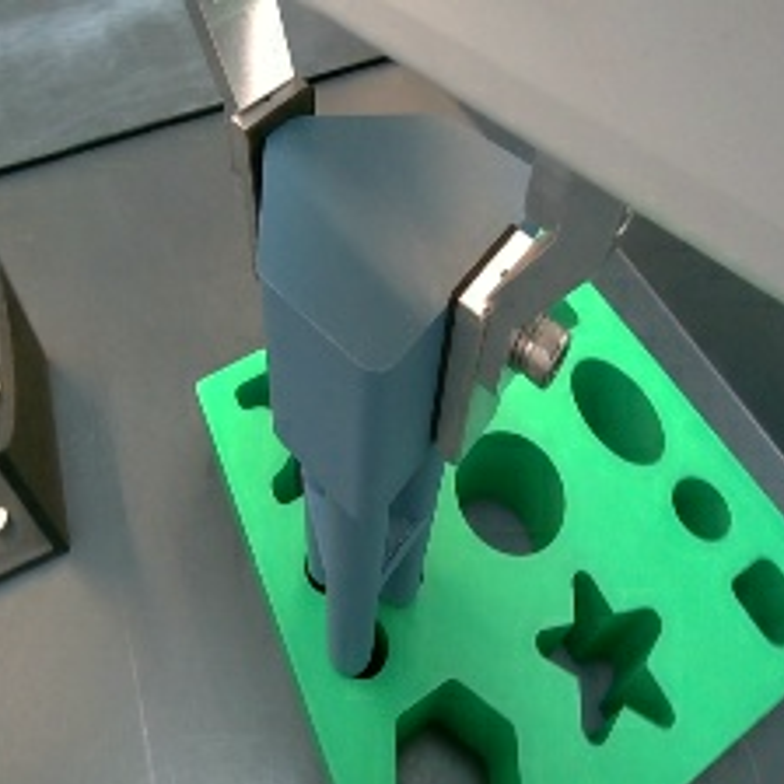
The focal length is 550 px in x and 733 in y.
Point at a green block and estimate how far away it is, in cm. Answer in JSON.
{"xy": [649, 558], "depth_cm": 24.8}
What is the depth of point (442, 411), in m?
0.134
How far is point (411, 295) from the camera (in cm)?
11.5
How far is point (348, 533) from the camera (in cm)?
15.5
